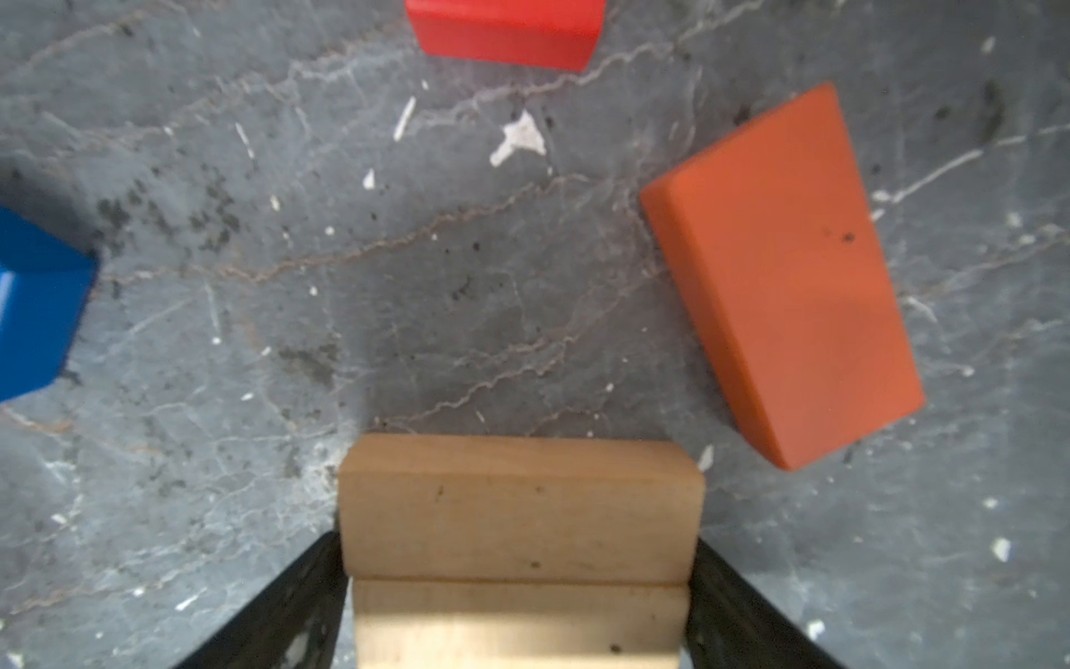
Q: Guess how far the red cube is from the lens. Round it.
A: 2in
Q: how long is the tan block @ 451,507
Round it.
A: 3in
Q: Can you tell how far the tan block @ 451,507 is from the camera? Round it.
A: 3in
